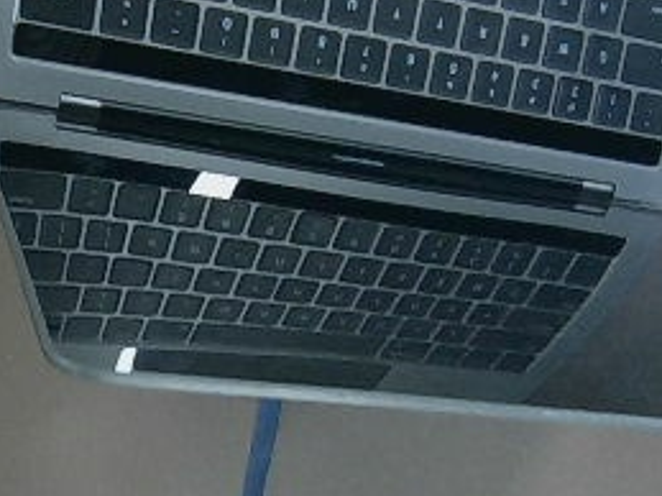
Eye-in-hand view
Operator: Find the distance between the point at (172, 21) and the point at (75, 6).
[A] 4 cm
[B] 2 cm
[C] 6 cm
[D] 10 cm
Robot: A
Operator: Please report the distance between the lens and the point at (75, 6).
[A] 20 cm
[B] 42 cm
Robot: B
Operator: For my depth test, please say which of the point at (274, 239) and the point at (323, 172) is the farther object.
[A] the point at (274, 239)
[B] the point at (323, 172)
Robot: B
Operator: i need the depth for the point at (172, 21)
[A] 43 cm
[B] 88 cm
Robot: A
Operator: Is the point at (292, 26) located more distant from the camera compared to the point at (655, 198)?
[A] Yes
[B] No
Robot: B
